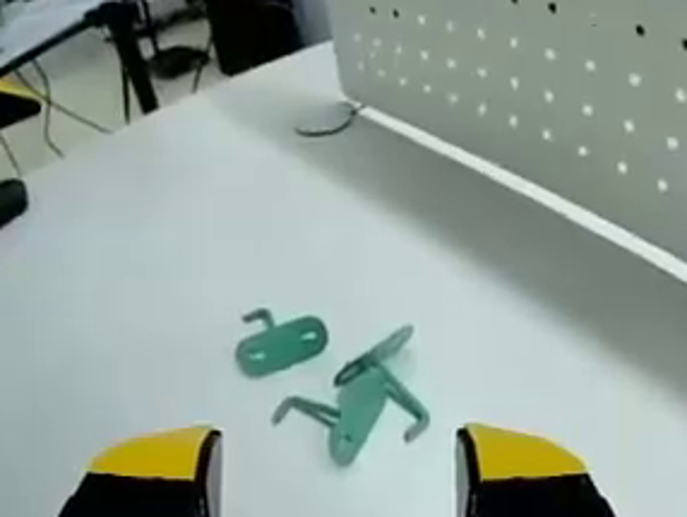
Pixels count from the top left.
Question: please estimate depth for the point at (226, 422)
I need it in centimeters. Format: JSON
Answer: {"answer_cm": 22.3}

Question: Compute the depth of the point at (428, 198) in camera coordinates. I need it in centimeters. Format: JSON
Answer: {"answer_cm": 32.8}

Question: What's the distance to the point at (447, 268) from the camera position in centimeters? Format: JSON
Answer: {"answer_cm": 27.8}

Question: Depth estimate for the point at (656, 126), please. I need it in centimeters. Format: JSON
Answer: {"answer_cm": 21.0}

